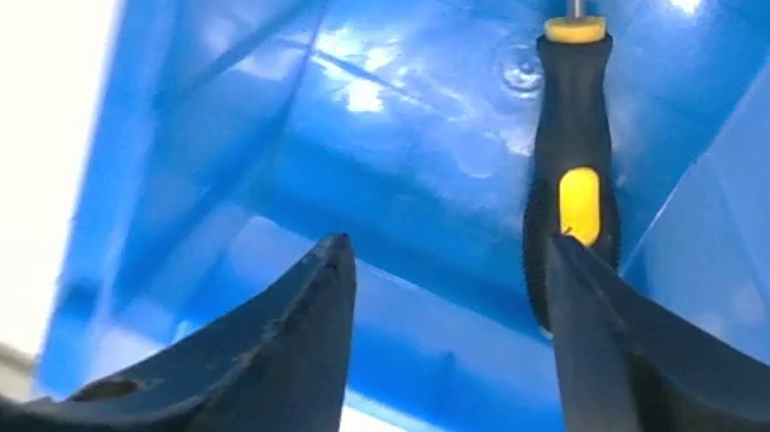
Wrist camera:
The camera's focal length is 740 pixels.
what is distance of the screwdriver to the camera
(in cm) Return JSON.
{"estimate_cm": 22.1}

Is the closest approach of the TCP's axis to the screwdriver within 4 cm? Return JSON.
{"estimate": false}

